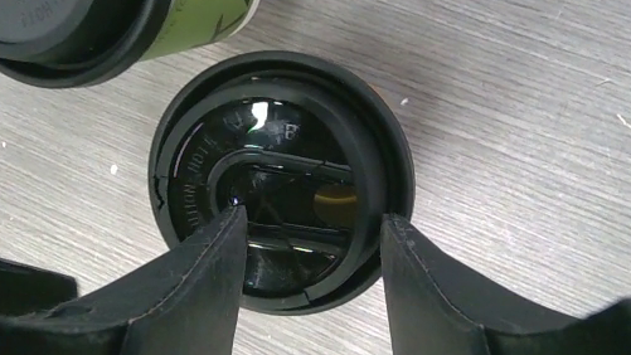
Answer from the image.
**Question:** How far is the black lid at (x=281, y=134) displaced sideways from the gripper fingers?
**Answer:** Left by 9 millimetres

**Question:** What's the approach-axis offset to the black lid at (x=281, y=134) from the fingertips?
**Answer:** 18 millimetres

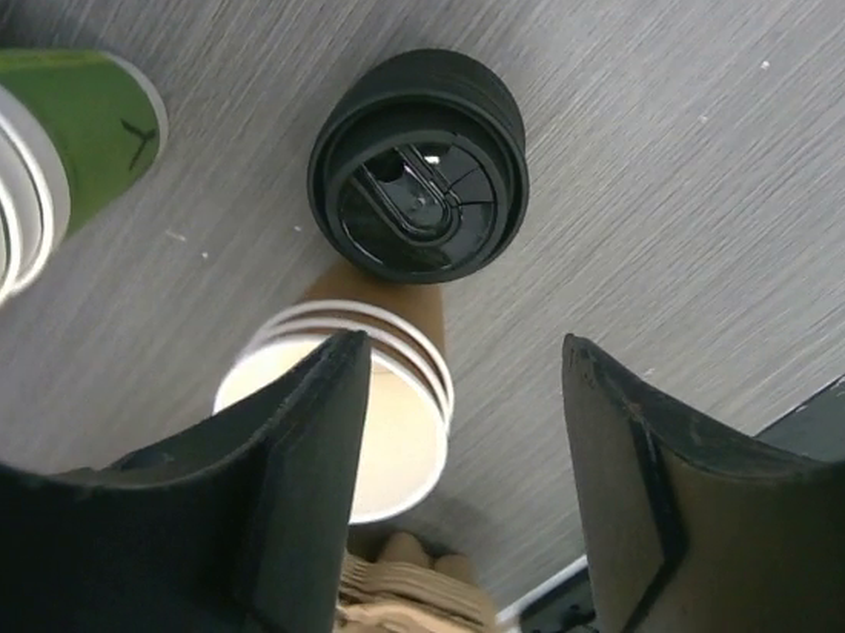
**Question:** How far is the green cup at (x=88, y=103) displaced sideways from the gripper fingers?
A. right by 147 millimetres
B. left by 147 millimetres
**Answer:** B

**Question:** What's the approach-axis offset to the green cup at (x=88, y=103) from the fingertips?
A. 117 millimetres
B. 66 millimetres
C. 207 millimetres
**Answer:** A

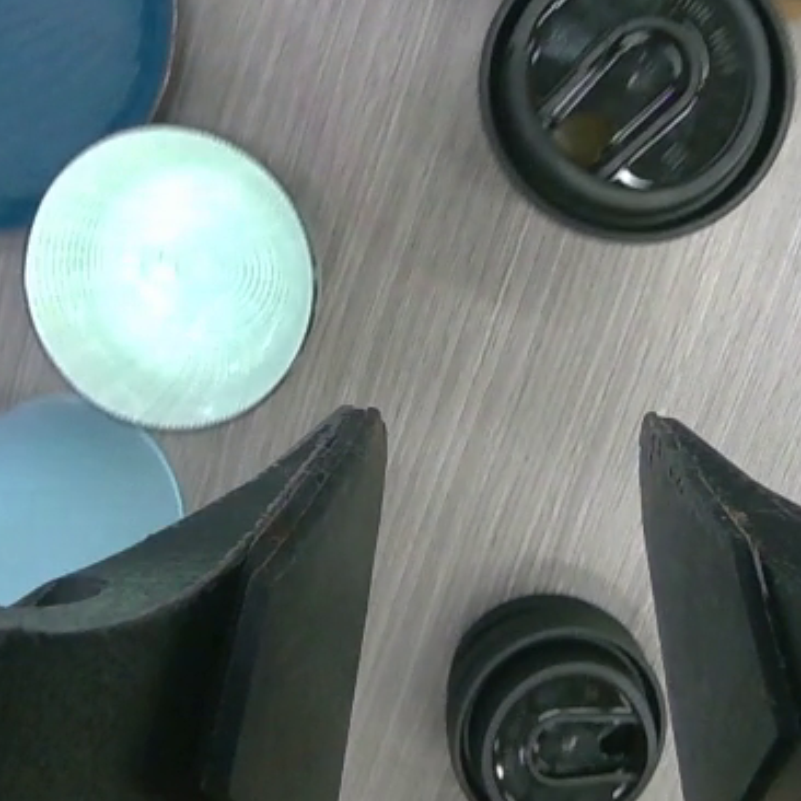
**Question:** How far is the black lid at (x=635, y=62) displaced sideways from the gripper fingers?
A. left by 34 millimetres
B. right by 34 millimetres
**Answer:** B

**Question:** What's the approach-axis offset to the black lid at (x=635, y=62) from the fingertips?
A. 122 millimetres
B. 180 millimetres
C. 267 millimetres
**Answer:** A

